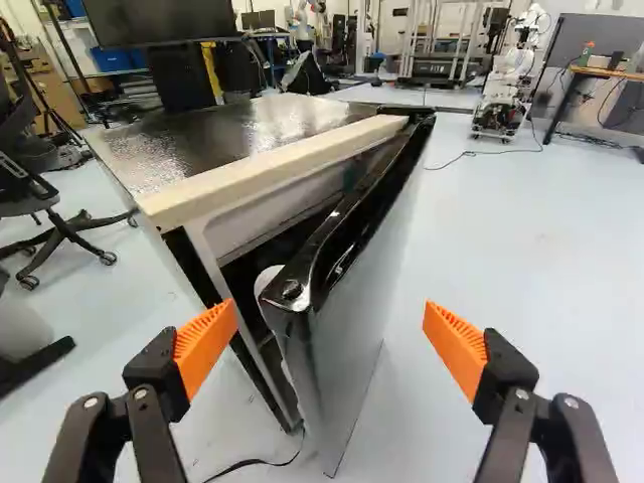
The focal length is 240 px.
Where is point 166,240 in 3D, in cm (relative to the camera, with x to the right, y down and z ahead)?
(-15.0, -1.0, 21.6)

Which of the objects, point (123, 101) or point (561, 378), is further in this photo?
point (123, 101)

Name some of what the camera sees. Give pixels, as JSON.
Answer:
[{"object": "black fridge door", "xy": [346, 352]}]

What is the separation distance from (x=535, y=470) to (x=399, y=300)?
643mm

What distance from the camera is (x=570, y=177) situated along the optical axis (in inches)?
81.54

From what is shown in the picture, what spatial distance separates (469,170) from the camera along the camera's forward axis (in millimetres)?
2216

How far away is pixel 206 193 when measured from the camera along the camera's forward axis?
0.746 ft

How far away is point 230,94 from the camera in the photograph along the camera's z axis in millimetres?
3363

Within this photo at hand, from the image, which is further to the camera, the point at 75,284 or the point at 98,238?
the point at 98,238

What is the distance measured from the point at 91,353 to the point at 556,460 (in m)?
1.275

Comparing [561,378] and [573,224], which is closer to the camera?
[561,378]

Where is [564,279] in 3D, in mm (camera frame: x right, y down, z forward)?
(1165, 137, 1187)

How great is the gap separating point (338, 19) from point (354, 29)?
95.5 cm

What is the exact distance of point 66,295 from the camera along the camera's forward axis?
1.072 meters

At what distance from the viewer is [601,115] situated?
266.3 centimetres

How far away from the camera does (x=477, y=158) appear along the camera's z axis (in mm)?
2439

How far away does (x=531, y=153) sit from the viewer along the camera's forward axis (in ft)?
8.229

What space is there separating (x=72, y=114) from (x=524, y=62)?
18.657ft
